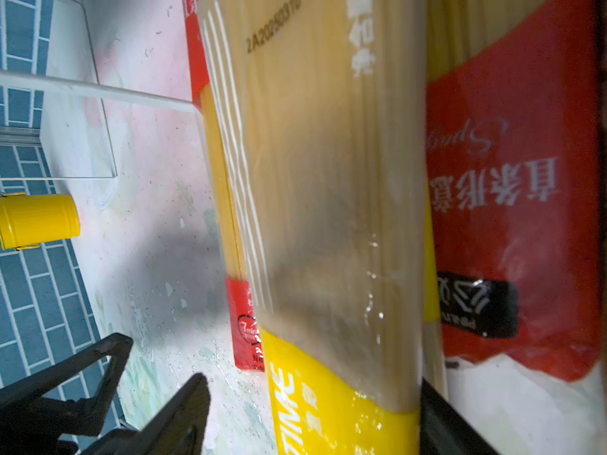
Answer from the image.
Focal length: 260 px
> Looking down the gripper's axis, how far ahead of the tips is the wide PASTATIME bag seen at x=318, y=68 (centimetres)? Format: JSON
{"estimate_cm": 2.6}
